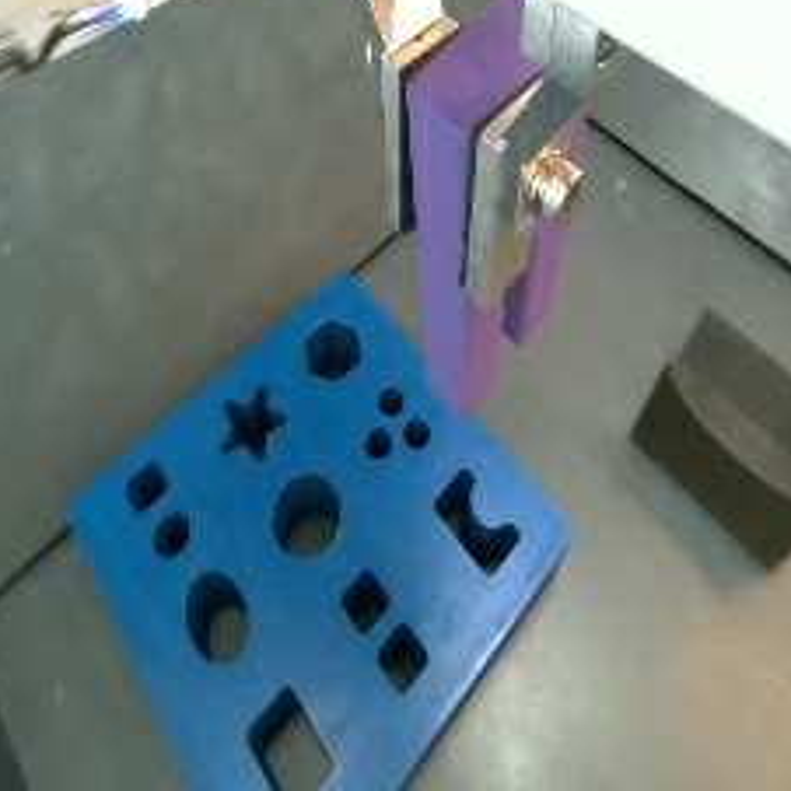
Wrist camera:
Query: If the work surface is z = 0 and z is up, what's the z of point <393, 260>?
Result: Approx. 0.000 metres
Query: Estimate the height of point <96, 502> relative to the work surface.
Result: Approx. 0.050 metres
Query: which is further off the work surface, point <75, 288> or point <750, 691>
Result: Point <75, 288>
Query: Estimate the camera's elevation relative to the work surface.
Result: Approx. 0.378 metres
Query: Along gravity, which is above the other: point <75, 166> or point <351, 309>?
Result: Point <75, 166>
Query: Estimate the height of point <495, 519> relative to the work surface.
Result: Approx. 0.050 metres
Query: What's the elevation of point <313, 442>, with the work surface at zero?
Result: Approx. 0.050 metres
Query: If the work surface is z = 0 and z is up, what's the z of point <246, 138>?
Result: Approx. 0.107 metres
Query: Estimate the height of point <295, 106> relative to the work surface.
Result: Approx. 0.105 metres
